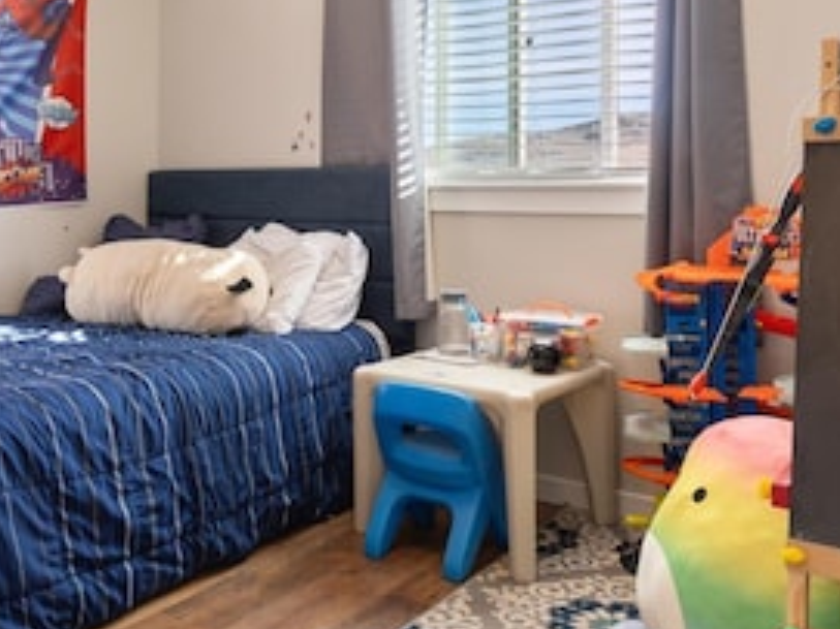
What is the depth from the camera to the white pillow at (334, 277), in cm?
322.7
